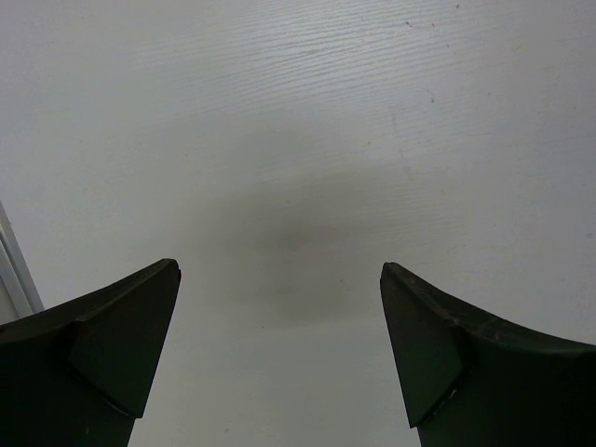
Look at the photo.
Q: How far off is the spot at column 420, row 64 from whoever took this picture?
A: ~278mm
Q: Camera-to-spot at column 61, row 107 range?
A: ~305mm
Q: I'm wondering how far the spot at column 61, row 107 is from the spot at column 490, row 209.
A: ~372mm
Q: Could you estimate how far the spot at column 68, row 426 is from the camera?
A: ~81mm
